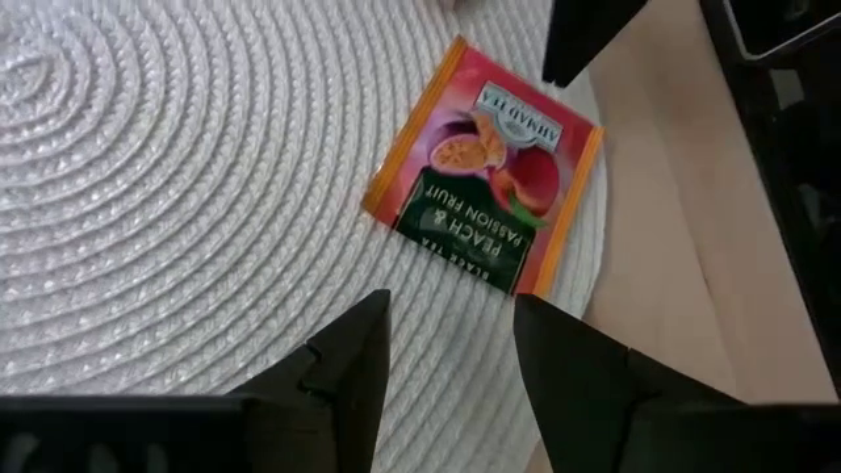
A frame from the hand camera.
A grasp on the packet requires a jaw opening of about 6.7 centimeters.
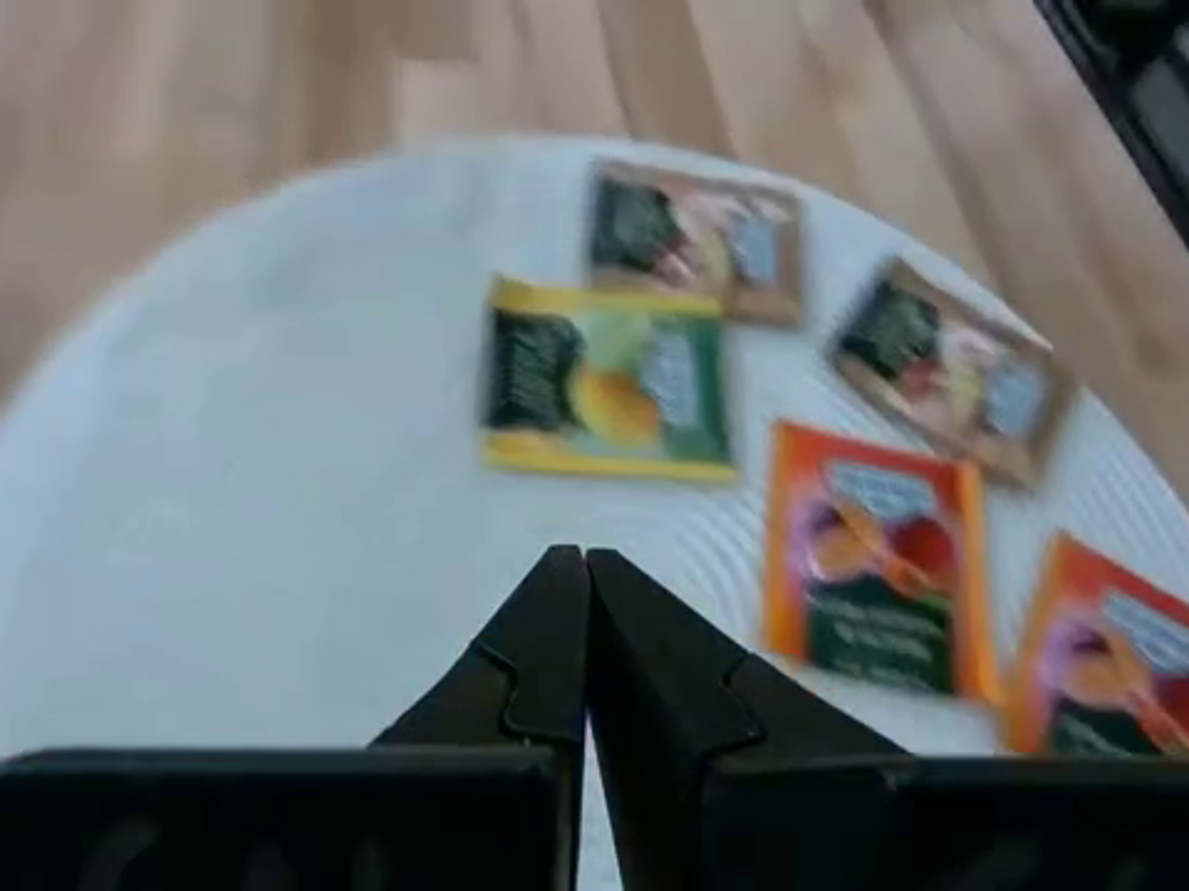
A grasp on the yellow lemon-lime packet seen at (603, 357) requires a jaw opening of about 7.7 centimeters.
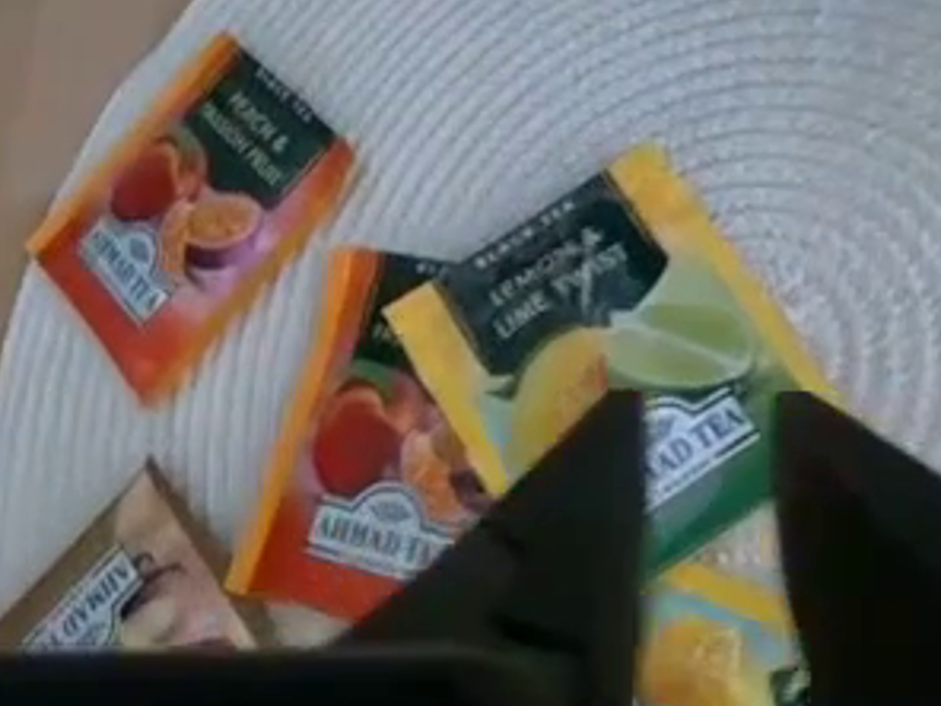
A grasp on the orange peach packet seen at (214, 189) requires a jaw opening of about 7.4 centimeters.
